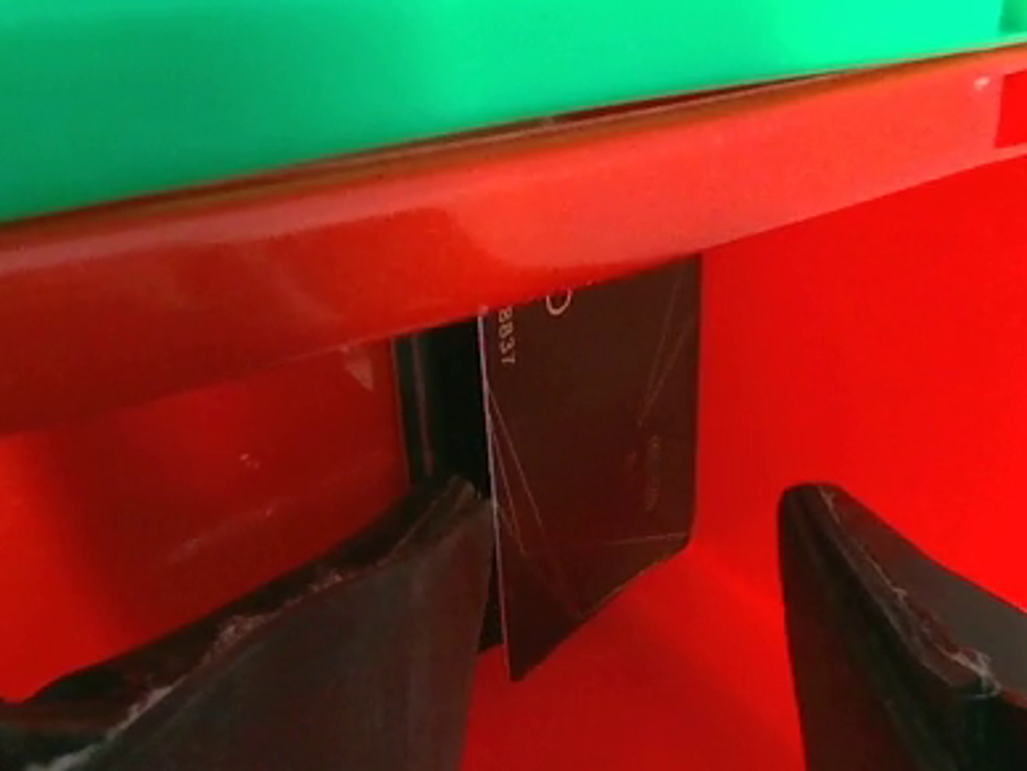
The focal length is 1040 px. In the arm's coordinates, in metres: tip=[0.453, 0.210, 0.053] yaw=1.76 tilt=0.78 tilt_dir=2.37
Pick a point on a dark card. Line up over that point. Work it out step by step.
Dark card: pixel (590, 370)
Going straight down, the gripper lands at: (560, 441)
Gap right in the picture: about 0.006 m
Gap up in the picture: about 0.011 m
Picture right, in the arm's axes = (cos(yaw), sin(yaw)) = (cos(1.76), sin(1.76)) = (-0.188, 0.982)
Picture up, in the arm's axes = (-sin(yaw), cos(yaw)) = (-0.982, -0.188)
Move = gap right * picture right + gap up * picture up = 0.006 * (-0.188, 0.982) + 0.011 * (-0.982, -0.188) = (-0.012, 0.004) m
Target = tip + move = (0.453, 0.210) + (-0.012, 0.004) = (0.441, 0.214) m
Length of the move = sqrt((-0.012)^2 + 0.004^2) = 0.013 m
Lined up to begin with (within 0.02 m)? 0.013 < 0.02, so yes
